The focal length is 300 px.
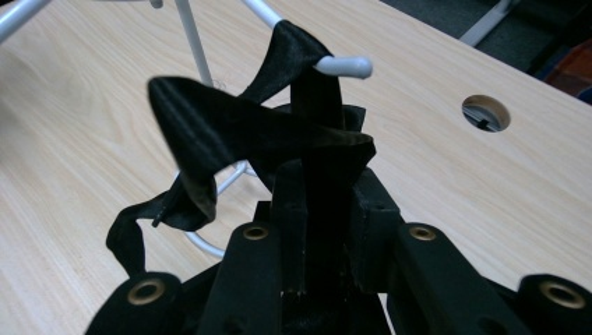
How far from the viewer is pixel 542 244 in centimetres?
25.2

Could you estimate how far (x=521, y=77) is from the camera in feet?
1.124

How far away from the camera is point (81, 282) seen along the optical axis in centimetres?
23.4

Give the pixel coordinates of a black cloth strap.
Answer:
[279,131]

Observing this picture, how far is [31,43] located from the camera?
14.28 inches

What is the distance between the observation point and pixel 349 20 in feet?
1.262

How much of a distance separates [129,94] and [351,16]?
283 millimetres

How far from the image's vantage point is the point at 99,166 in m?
0.283

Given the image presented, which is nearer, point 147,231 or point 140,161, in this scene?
point 147,231

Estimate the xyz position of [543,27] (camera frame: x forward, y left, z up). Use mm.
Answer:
(1288, -1060, 598)

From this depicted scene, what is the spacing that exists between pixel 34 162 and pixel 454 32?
58.21 inches

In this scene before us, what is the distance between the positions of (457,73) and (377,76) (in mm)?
92

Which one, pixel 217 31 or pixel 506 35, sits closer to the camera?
pixel 217 31

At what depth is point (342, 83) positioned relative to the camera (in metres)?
0.336

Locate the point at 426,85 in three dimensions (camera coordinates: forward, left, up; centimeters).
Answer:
(33.4, -14.5, 9.0)

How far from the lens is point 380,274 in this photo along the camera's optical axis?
0.078 metres

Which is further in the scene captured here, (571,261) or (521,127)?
(521,127)

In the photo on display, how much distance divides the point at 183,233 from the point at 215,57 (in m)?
0.208
